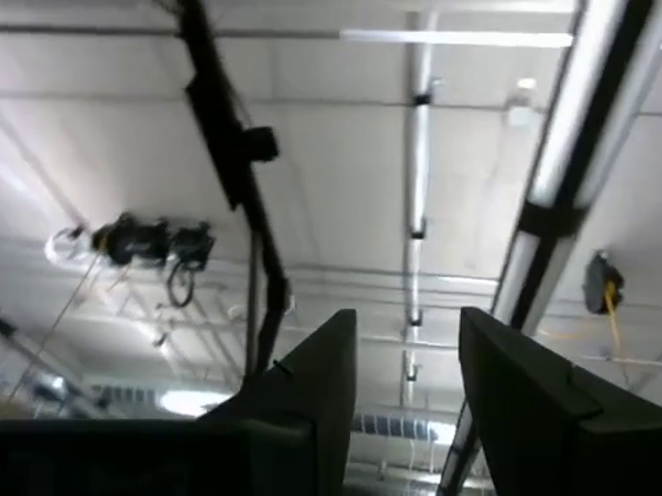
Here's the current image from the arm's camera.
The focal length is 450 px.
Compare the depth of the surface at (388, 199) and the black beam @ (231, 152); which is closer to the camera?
the black beam @ (231, 152)
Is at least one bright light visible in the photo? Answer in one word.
Yes
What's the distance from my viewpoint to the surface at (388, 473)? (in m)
5.18 m
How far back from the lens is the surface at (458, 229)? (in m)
2.90 m
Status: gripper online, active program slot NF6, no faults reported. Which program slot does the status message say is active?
The active program slot is NF6.
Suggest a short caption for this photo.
Looking up at an industrial ceiling
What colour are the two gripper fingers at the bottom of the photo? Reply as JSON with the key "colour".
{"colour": "black"}
